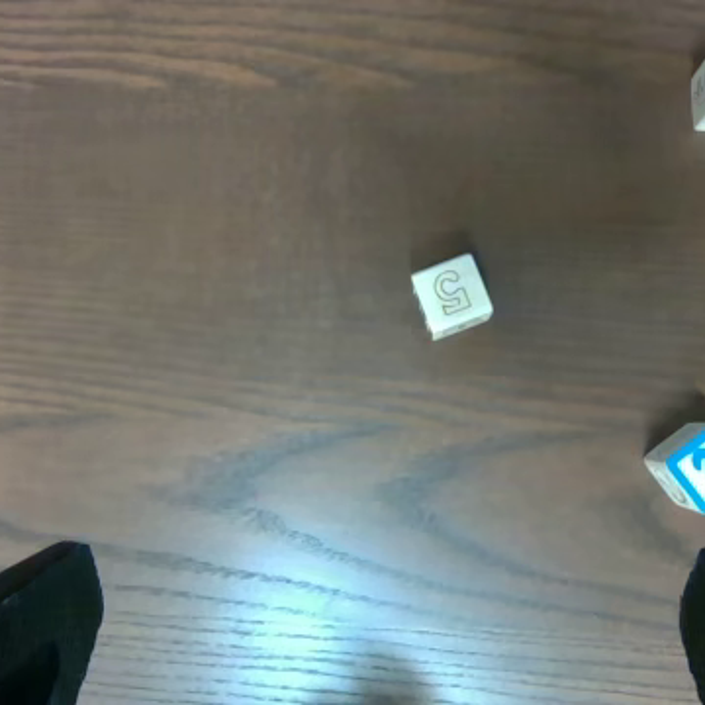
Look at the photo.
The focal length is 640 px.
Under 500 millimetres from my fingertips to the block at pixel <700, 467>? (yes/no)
Yes.
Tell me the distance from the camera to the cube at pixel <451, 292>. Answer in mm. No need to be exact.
293
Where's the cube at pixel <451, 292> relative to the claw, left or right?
right
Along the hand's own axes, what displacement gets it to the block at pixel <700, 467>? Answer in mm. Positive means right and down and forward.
139, 95, 157
